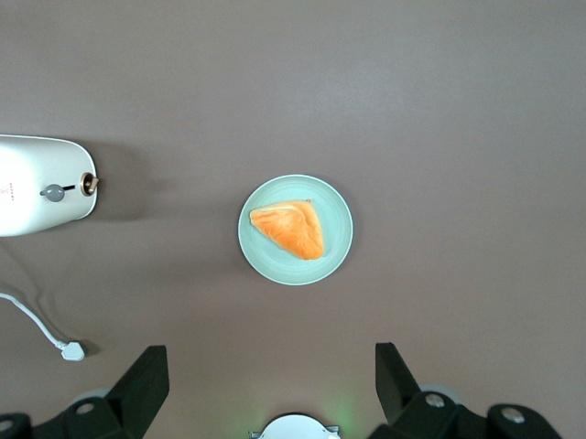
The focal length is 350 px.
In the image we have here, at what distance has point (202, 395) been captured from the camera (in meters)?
0.706

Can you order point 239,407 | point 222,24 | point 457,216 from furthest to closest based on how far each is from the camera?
point 239,407
point 457,216
point 222,24

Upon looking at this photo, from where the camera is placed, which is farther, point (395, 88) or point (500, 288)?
point (500, 288)

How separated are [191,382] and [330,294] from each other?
0.332 m

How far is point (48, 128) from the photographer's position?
1.951 feet

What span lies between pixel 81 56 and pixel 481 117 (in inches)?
26.47

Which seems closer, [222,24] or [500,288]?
[222,24]

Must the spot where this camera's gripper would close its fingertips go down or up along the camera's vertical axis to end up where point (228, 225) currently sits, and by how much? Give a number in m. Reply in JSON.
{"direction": "up", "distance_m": 0.044}

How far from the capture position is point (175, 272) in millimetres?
650

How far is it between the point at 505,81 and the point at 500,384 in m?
0.583

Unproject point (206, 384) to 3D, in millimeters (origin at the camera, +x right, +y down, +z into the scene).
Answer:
(-181, 329, 701)

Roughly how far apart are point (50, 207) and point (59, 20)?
0.312m

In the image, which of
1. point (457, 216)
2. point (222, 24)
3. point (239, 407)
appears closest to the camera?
point (222, 24)

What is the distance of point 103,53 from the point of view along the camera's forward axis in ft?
1.872

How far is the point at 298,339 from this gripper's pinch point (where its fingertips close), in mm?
556

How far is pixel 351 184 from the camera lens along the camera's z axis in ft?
2.030

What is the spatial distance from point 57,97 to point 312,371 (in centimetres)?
67.6

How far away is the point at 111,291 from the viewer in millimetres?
657

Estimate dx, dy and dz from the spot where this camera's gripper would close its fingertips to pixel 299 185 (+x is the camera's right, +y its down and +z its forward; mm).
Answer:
(15, -114, 454)

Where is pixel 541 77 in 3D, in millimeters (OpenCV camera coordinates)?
(409, -240, 584)

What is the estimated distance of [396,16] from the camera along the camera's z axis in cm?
56.3

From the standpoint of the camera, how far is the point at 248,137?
600 mm

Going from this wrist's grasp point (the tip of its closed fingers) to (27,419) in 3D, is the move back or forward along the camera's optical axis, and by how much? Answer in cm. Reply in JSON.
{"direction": "back", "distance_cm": 5.7}

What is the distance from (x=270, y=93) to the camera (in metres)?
0.586

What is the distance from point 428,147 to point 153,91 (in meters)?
0.474

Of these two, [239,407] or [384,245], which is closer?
[384,245]

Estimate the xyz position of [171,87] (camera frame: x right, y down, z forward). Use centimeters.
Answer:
(-20.8, -22.1, 58.3)
